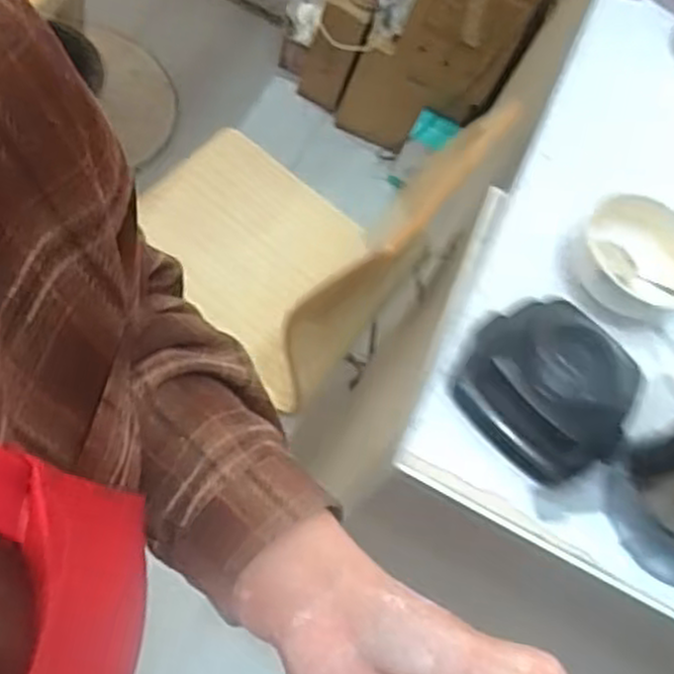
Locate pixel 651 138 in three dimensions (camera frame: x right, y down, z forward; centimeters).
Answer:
(45.0, -28.5, 115.9)

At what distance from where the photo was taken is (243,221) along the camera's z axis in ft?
4.263

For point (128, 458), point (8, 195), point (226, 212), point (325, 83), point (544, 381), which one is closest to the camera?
point (8, 195)

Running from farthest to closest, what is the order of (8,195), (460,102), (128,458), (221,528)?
(460,102) > (221,528) > (128,458) > (8,195)

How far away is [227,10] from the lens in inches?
85.09

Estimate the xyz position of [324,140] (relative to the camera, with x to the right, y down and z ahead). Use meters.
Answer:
(-0.038, -0.519, 2.065)

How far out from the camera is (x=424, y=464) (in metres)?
0.661

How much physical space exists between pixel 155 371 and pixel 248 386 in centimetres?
5.2

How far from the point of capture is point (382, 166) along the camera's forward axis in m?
1.987

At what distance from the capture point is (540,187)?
1301 mm

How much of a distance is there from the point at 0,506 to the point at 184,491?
139 millimetres

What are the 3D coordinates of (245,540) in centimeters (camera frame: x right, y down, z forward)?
(-3.8, 8.4, 31.6)

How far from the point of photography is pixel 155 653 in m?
1.308

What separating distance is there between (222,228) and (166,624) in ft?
2.268

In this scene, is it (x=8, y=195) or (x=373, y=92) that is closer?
(x=8, y=195)

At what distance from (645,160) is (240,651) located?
1.026m

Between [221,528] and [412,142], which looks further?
[412,142]

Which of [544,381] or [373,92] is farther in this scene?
[373,92]

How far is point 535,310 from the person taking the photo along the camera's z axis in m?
0.716

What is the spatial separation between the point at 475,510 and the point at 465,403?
9.8 cm

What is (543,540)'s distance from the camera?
0.661 m

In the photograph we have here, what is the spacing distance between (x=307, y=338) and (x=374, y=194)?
1039 millimetres

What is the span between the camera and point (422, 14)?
1736 mm
